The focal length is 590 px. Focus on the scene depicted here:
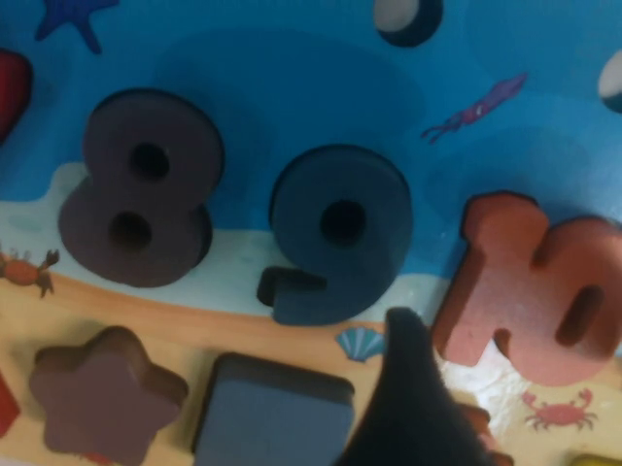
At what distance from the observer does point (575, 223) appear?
0.126 m

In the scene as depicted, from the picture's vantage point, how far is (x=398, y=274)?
0.133 meters

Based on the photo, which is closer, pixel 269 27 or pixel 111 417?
pixel 269 27

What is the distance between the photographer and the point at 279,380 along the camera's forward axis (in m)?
0.140

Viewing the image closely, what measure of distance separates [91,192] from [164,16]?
38 millimetres

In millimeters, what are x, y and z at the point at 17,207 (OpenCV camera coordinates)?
(-62, -7, 129)

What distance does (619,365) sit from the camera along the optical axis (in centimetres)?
14.3

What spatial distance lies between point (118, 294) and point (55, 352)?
0.071ft

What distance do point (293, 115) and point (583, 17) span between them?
5.8 cm

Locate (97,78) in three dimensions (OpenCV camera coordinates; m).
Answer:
(-0.041, -0.032, 0.117)

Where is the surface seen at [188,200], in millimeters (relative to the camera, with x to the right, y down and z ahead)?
(-24, -8, 121)

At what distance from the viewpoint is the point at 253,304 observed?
13.7 centimetres

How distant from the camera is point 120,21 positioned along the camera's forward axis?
4.45 inches

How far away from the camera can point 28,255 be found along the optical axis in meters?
0.133

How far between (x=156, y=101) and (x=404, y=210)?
5.4cm

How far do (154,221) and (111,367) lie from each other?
1.53 inches

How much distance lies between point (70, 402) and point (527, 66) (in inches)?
4.93

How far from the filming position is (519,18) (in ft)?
0.368

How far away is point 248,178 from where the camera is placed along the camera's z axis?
12.5 centimetres
